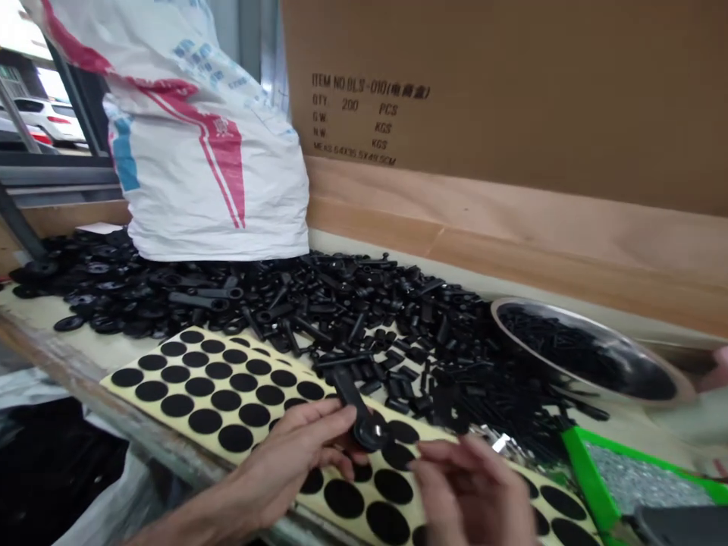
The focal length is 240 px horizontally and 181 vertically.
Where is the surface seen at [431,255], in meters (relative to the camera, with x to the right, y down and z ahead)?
(0.159, -0.060, 0.632)

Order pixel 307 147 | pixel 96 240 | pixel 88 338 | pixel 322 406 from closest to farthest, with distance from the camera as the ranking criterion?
pixel 322 406
pixel 88 338
pixel 96 240
pixel 307 147

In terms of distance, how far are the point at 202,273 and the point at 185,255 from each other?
2.33 inches

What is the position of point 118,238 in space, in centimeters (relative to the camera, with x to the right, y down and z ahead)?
(-52.0, -9.8, 41.4)

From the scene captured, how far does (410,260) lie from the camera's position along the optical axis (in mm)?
655

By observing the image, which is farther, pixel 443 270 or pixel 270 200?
pixel 443 270

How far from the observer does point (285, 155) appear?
1.421ft

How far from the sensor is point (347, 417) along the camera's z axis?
0.23m

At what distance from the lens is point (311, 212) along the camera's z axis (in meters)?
0.66

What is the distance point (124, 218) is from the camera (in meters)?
0.44

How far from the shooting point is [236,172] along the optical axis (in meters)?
0.39

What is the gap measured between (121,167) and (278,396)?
566 mm

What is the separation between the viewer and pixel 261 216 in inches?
17.60

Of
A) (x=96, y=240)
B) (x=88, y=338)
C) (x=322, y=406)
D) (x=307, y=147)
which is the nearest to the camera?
(x=322, y=406)

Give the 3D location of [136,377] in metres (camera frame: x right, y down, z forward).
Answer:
(-0.291, 0.178, 0.256)

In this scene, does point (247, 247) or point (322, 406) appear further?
point (247, 247)

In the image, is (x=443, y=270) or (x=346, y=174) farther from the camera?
(x=443, y=270)

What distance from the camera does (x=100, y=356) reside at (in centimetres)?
27.7

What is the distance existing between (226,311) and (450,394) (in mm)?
403

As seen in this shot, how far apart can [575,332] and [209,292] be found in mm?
762

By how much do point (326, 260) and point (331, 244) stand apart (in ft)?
0.44

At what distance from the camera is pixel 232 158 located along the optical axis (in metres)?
0.38

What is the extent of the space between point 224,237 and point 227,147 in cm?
20.3
